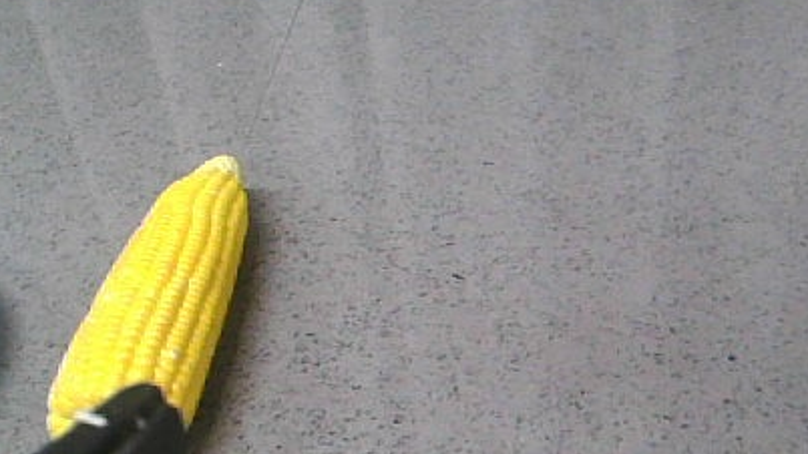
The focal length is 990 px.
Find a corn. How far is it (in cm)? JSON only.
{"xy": [153, 324], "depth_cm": 36.5}
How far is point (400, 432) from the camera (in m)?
0.376
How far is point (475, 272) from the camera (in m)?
0.454
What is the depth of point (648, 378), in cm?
39.5
